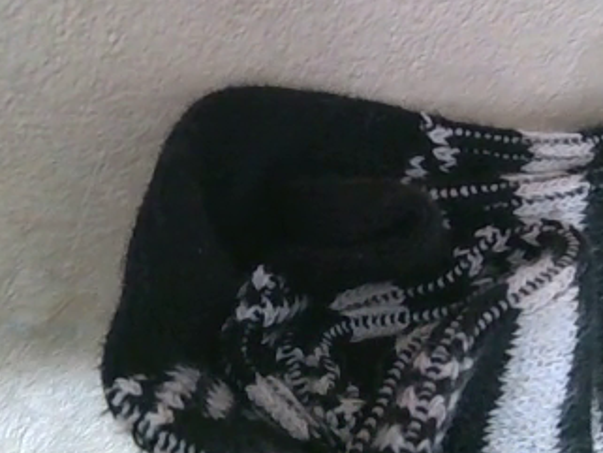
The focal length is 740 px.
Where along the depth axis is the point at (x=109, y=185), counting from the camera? roughly 0.093 meters
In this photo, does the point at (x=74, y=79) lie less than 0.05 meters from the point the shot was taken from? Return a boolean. false
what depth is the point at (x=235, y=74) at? roughly 0.091 meters
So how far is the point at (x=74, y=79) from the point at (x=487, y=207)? roughly 0.053 meters
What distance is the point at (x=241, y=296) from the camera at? roughly 0.090 meters
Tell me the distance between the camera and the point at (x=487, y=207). roughly 0.094 meters
